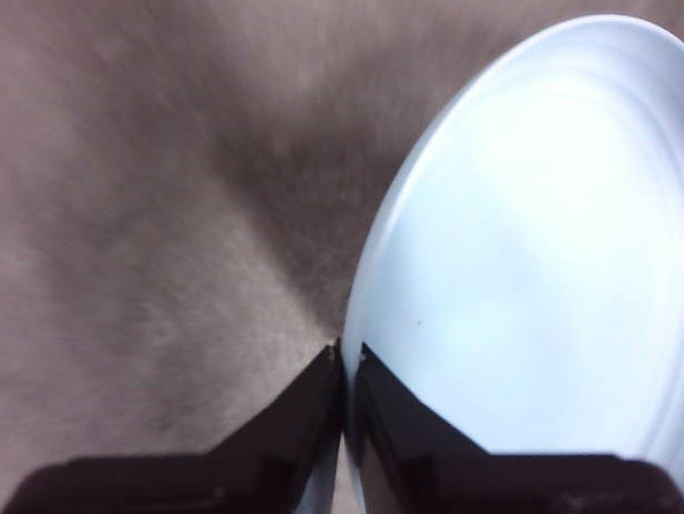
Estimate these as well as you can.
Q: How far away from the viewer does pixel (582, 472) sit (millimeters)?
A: About 55 mm.
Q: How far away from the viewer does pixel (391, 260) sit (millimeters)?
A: About 146 mm.
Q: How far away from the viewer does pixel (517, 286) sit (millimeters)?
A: About 177 mm.
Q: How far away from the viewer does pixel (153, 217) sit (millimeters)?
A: About 258 mm.
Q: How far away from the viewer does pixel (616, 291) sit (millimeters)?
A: About 206 mm.
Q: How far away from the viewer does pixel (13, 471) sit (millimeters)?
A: About 249 mm.
